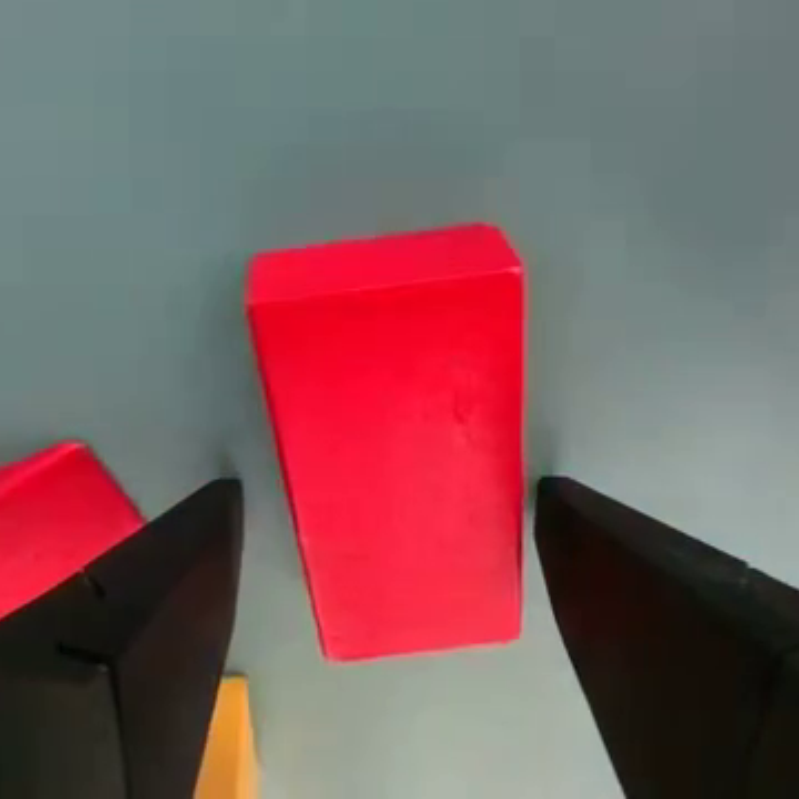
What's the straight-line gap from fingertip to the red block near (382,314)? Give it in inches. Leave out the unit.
1.5
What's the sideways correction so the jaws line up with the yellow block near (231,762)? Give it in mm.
left: 28
